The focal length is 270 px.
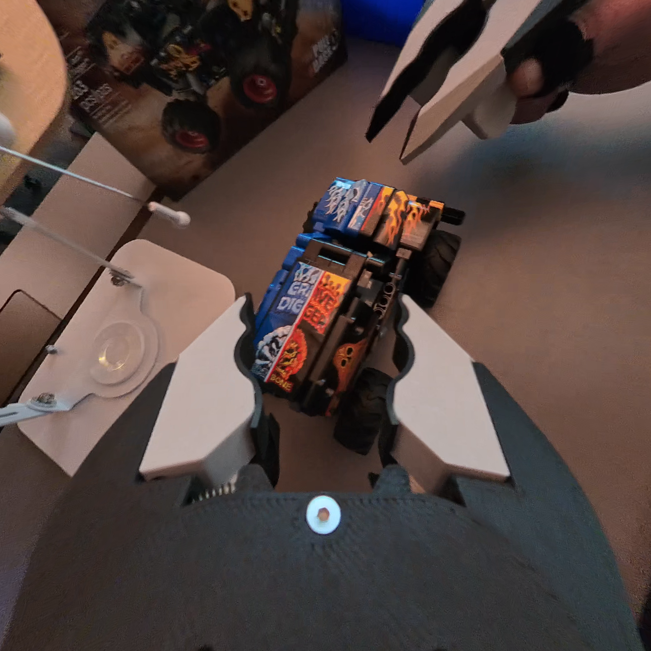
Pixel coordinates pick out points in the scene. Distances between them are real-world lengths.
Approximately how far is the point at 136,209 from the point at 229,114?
0.507 feet

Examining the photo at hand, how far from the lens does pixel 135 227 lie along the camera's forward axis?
0.319m

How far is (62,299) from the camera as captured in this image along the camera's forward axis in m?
0.312

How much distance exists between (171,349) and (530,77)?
32.9cm

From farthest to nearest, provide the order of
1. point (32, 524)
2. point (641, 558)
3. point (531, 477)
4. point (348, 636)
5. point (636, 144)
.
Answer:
1. point (32, 524)
2. point (636, 144)
3. point (641, 558)
4. point (531, 477)
5. point (348, 636)

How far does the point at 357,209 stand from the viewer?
0.536 feet

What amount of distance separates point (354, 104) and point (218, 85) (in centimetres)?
14.0

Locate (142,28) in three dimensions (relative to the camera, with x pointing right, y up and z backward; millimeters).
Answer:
(-135, 220, -202)

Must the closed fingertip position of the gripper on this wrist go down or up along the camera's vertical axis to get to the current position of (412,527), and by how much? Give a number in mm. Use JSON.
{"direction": "down", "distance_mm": 51}

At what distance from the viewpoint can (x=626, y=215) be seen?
215 mm

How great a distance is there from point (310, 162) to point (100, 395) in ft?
1.025

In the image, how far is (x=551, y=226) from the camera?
224 millimetres

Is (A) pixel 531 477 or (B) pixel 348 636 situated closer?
(B) pixel 348 636

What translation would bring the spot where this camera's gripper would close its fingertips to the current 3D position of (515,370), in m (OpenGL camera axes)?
(0.141, -0.049, -0.052)

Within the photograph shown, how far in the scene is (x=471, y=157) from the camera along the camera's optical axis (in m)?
0.255

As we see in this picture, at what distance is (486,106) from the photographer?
0.168 meters

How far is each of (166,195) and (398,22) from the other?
0.305 metres

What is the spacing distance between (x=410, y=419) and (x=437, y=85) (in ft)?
0.801

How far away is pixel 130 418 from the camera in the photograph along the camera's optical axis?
7.1cm

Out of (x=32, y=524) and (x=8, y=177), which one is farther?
(x=32, y=524)

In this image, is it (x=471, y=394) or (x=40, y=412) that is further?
(x=40, y=412)

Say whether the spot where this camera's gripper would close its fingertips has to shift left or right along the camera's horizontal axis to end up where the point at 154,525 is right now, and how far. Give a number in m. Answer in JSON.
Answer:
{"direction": "left", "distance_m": 0.032}

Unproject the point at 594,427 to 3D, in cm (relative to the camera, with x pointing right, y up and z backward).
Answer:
(18.2, -6.9, -18.5)

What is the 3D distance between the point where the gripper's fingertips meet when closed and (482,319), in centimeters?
14.2

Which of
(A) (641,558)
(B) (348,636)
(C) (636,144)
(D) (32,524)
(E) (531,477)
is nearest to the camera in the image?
(B) (348,636)

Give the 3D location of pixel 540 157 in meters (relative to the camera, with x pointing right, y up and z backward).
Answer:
(0.190, 0.149, -0.241)

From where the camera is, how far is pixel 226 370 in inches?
3.40
